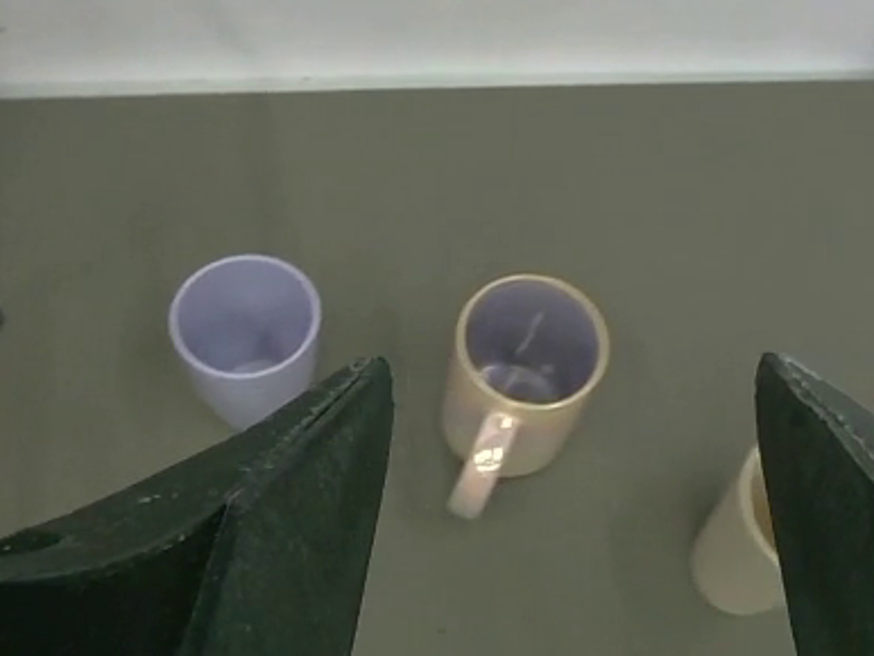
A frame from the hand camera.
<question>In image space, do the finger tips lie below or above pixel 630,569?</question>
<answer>Above</answer>
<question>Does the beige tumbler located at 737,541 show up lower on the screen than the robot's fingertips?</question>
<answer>Yes</answer>
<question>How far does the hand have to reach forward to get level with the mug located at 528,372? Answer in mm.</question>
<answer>Roughly 237mm</answer>
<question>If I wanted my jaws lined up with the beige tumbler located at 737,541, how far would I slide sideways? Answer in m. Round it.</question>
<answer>0.09m right</answer>
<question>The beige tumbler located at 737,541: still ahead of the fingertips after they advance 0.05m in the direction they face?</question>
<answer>Yes</answer>
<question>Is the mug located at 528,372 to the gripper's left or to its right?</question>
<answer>Left</answer>
